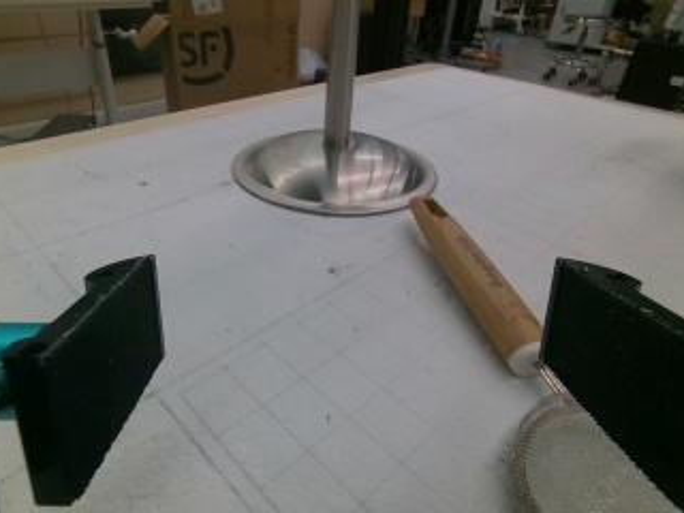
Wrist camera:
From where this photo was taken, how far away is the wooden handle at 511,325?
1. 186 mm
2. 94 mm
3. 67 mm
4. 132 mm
1

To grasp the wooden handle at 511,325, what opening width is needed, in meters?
0.022 m

